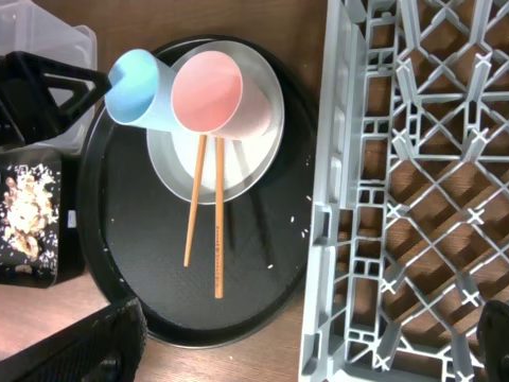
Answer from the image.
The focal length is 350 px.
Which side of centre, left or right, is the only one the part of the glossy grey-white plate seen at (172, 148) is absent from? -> right
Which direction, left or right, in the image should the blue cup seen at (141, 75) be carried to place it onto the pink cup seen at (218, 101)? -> right
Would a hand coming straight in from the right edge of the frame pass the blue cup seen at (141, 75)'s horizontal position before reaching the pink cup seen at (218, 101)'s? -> no
